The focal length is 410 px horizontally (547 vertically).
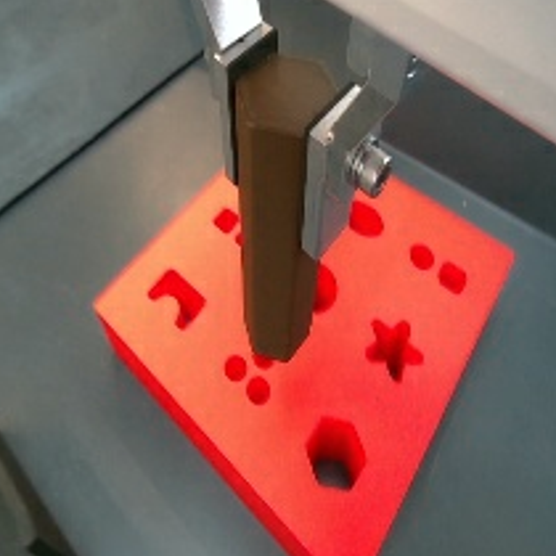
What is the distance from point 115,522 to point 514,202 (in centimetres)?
40.4

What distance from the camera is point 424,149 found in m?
0.436

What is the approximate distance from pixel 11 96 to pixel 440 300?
0.456 metres

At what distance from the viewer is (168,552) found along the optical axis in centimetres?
27.0

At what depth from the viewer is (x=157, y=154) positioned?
464mm

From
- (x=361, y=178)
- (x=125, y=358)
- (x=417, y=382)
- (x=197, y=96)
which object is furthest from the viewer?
(x=197, y=96)

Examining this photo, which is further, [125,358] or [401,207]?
[401,207]

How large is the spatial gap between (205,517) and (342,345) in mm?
130

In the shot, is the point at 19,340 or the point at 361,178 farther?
the point at 19,340

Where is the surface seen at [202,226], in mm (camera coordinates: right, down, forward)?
(-63, -32, 342)

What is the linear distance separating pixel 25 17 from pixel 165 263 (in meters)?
0.310

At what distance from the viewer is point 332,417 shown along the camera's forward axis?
262 millimetres

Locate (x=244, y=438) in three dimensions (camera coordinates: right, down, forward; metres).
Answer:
(-0.021, 0.075, 0.255)

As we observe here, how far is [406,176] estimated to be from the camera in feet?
1.445

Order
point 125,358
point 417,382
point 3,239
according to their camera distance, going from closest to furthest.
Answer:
point 417,382 < point 125,358 < point 3,239

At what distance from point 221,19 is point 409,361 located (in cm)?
22.4

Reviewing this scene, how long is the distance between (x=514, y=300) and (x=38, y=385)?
0.406 meters

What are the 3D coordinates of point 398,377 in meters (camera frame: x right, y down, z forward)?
(0.087, 0.054, 0.302)

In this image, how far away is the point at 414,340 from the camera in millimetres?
288

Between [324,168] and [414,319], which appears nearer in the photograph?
[324,168]

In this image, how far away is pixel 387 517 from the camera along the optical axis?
23.4 cm

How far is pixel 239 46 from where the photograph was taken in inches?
5.14

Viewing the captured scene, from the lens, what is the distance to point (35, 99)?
0.447 m
